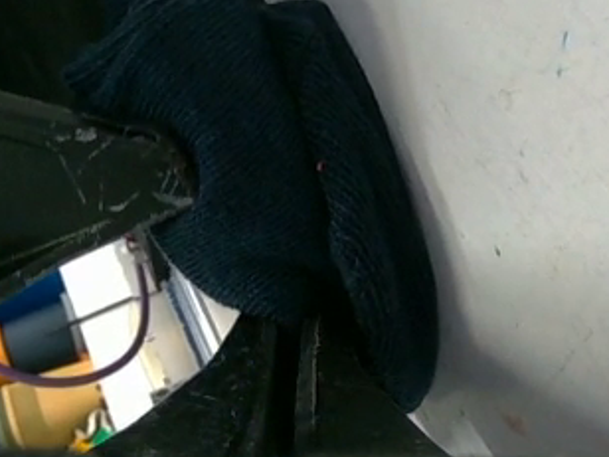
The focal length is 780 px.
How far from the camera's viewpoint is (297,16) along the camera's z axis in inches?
4.96

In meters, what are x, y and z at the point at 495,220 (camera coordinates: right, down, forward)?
(0.025, -0.001, 0.103)

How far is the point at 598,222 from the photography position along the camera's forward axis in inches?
3.23

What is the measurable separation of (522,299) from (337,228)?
0.033m

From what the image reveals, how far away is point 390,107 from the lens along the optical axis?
12.1cm

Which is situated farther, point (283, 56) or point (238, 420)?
point (283, 56)

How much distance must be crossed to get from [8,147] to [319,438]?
0.222 feet

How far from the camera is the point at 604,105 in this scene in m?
0.075

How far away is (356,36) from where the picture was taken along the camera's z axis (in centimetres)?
12.4

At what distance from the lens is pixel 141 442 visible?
0.259 ft

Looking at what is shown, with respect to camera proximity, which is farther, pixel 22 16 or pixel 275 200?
pixel 22 16

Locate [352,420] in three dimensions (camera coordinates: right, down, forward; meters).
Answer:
(0.005, 0.021, 0.085)

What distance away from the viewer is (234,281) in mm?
129

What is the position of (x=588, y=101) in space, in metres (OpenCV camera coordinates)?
(0.029, -0.013, 0.077)

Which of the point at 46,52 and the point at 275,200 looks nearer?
the point at 275,200

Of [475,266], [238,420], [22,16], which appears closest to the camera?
[238,420]

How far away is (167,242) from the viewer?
13.1 cm

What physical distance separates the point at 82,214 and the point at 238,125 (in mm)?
29

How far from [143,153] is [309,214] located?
0.028m

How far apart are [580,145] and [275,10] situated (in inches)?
2.54

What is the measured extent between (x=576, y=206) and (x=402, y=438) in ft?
0.104

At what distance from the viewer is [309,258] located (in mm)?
127

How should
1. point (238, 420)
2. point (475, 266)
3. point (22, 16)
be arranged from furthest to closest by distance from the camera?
point (22, 16) → point (475, 266) → point (238, 420)
